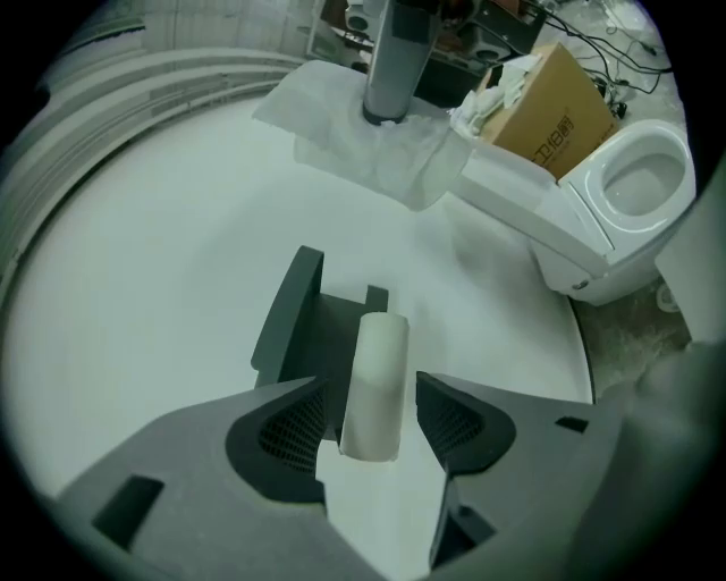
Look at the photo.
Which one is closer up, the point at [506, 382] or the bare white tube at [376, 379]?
The bare white tube at [376, 379] is nearer the lens.
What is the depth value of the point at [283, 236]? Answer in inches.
9.6 in.
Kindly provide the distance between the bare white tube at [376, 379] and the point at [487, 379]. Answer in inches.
About 9.4 in.
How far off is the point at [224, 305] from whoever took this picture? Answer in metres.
Looks like 0.174 m.
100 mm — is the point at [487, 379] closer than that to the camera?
nope
